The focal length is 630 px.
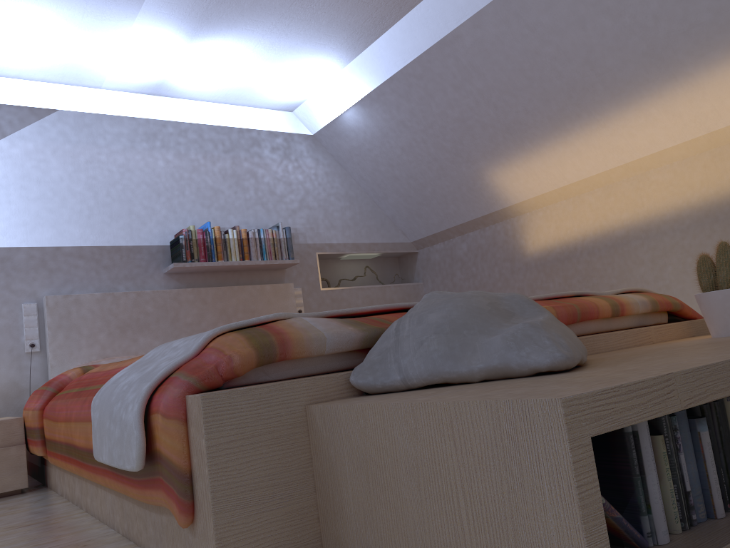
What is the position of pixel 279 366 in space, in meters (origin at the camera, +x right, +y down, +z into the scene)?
(-0.19, 0.21, 1.41)

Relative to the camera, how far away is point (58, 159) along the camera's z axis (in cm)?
399

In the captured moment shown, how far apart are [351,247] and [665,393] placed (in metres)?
4.29

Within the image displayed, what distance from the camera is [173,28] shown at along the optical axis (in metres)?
3.62

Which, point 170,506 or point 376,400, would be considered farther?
point 170,506

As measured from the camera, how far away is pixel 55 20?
339 centimetres

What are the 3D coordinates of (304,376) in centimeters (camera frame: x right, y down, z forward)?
(-14, 23, 145)

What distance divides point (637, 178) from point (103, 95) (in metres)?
3.46

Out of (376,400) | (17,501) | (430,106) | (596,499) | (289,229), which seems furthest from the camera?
(289,229)

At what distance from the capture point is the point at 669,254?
363 centimetres

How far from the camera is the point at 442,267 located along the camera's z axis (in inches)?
207

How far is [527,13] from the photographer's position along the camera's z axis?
340 centimetres

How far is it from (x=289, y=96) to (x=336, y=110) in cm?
37

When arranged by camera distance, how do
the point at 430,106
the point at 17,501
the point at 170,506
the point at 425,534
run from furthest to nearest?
the point at 430,106, the point at 17,501, the point at 170,506, the point at 425,534

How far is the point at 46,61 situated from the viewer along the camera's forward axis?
3.79m

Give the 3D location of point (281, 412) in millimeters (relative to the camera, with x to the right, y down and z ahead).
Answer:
(-165, 272, 1246)

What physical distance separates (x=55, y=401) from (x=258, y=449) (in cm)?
158

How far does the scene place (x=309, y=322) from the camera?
58.0 inches

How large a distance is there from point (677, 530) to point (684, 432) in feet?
0.49

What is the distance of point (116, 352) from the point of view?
12.7ft

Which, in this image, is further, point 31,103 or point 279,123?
point 279,123

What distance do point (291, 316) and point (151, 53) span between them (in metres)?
2.96

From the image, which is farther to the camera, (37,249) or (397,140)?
(397,140)
